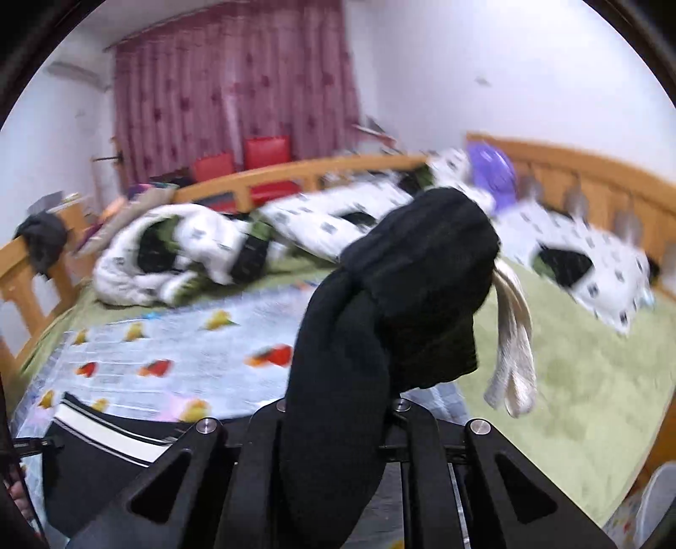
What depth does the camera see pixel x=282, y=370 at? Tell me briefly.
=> From the lens, pixel x=282, y=370 is about 15.3 inches away.
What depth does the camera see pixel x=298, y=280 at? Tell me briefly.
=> From the lens, pixel x=298, y=280 is about 24.6 inches away.
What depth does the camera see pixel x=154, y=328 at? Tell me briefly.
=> From the lens, pixel x=154, y=328 is about 19.3 inches away.
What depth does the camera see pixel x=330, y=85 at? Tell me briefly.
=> From the lens, pixel x=330, y=85 is about 72.9 inches away.
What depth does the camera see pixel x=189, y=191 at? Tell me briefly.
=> From the lens, pixel x=189, y=191 is about 32.8 inches away.
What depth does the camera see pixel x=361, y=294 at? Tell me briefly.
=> From the lens, pixel x=361, y=294 is about 3.5 inches away.
